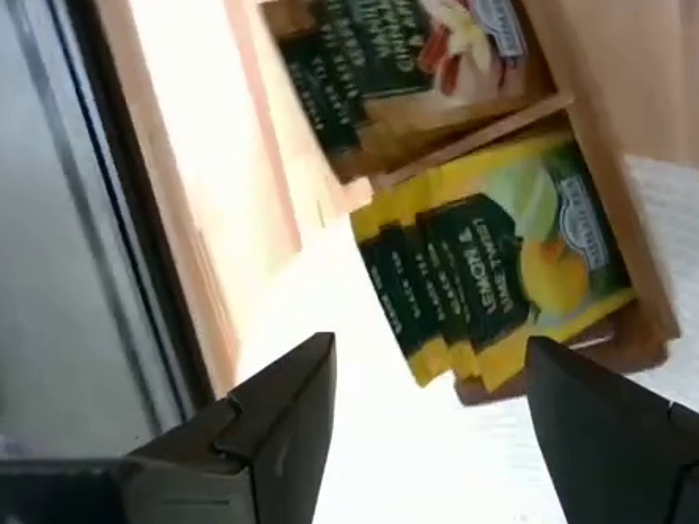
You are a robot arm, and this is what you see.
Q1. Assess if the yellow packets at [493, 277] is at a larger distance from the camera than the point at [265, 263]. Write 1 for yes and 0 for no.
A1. 0

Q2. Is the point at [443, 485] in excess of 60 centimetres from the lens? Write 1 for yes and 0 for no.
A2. 0

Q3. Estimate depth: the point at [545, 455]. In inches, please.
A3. 3.6 inches

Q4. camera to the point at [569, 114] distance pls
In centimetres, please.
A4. 15.2 centimetres

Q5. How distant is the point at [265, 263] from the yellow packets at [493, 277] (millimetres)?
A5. 157 millimetres

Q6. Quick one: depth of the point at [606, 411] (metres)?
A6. 0.071 metres

